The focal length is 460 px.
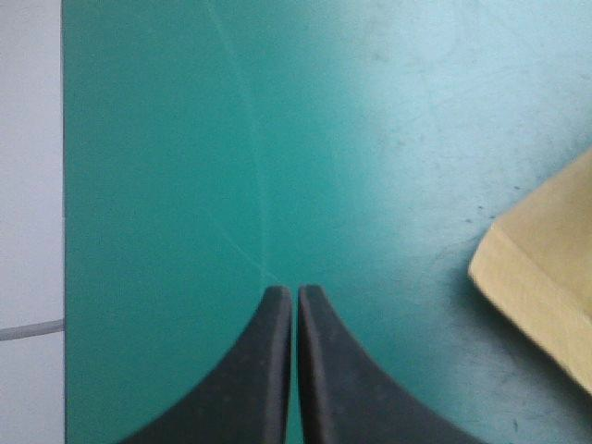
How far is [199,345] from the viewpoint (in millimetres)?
368

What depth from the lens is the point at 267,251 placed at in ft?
1.22

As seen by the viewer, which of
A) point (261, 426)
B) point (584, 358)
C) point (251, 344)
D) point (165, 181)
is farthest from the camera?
point (165, 181)

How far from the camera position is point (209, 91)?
416 millimetres

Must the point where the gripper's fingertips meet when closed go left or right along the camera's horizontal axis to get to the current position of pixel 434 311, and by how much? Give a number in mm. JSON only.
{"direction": "right", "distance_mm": 100}

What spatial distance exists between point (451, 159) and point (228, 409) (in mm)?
318

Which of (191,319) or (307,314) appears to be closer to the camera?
(307,314)

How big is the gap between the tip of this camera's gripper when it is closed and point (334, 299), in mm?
235

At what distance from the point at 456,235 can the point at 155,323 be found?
9.84 inches

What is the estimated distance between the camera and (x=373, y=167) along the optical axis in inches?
14.29

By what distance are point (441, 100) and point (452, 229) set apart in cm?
10.3

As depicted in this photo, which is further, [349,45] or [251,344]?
[349,45]

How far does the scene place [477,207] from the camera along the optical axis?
0.34 meters

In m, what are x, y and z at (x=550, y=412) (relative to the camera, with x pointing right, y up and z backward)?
(0.167, -0.138, -0.299)

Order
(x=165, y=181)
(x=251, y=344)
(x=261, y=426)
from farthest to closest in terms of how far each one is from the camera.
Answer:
(x=165, y=181) → (x=251, y=344) → (x=261, y=426)

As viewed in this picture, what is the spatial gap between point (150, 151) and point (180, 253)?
10.1 cm

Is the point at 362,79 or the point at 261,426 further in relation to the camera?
the point at 362,79

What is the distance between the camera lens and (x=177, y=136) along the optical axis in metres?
0.41

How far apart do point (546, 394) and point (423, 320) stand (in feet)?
0.29

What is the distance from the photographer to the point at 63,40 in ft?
1.55

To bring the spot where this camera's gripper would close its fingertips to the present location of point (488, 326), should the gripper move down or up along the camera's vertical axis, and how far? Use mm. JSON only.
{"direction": "down", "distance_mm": 57}

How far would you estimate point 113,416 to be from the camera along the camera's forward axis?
14.73 inches

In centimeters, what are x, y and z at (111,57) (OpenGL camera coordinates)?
(-17.7, 13.9, -45.2)

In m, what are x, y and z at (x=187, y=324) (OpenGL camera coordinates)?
(-0.086, -0.102, -0.375)

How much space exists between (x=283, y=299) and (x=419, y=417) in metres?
0.05

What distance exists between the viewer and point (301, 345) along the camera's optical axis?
100 mm

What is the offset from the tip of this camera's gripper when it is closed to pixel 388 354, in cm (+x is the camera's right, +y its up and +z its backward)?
(6.8, -8.0, -21.0)
